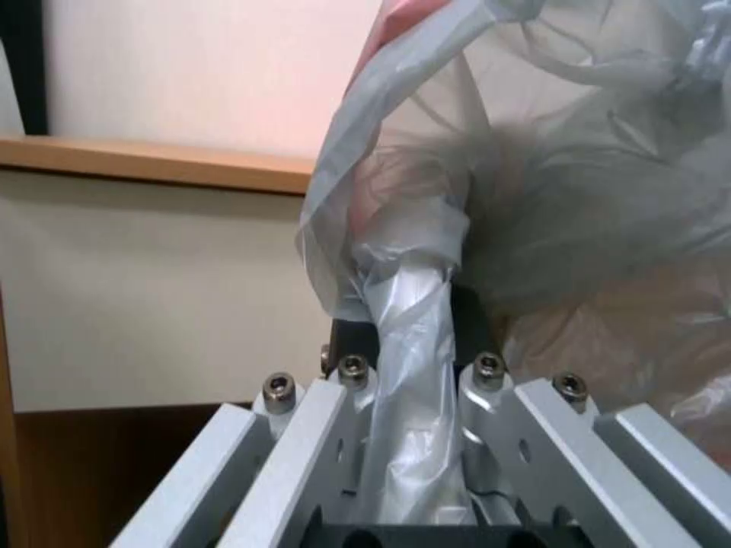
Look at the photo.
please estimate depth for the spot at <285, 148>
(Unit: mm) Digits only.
609
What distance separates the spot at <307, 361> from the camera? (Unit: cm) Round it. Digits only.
34
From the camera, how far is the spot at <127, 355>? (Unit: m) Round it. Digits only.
0.30
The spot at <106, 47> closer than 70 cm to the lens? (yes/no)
Yes
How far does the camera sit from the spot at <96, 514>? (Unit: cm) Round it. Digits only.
44
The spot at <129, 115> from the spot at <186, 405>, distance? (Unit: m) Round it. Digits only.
0.40
